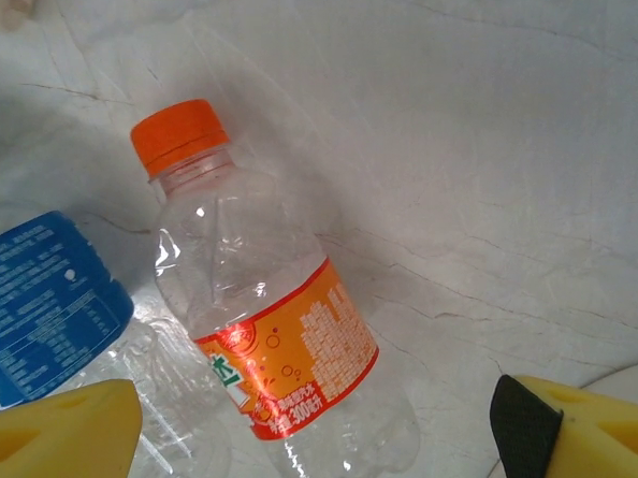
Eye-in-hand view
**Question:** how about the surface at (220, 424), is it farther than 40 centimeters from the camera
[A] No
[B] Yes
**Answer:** [A] No

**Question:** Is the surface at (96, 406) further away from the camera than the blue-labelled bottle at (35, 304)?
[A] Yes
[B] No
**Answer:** [B] No

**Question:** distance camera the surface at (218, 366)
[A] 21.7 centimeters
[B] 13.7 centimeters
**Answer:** [B] 13.7 centimeters

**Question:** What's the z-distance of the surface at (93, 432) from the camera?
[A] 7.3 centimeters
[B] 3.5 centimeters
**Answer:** [A] 7.3 centimeters

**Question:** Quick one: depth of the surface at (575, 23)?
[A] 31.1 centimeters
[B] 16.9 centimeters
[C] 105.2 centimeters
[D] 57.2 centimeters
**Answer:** [B] 16.9 centimeters

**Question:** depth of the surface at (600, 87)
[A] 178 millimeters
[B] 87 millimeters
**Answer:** [A] 178 millimeters

